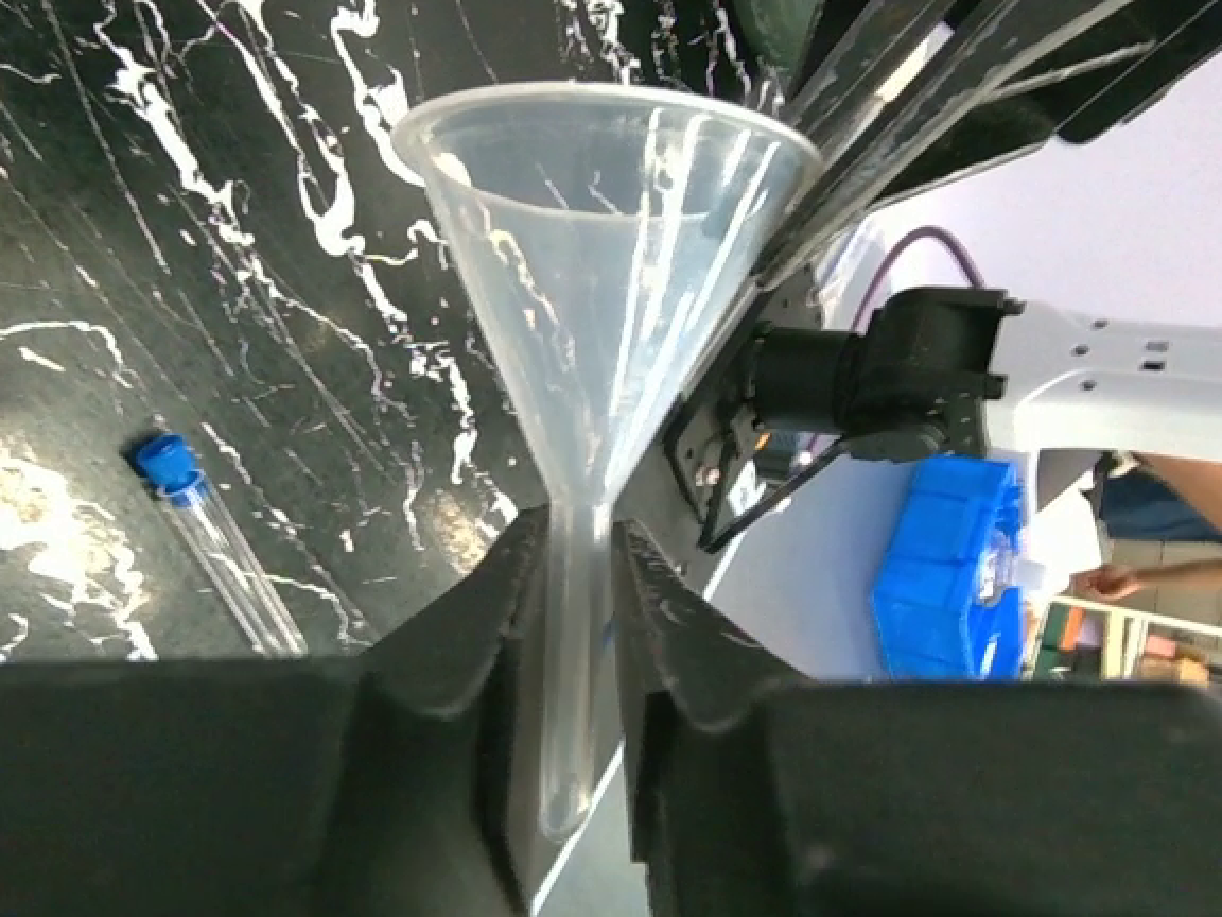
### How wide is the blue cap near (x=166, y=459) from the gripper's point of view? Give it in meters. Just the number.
0.014

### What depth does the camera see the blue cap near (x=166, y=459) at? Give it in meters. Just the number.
0.228

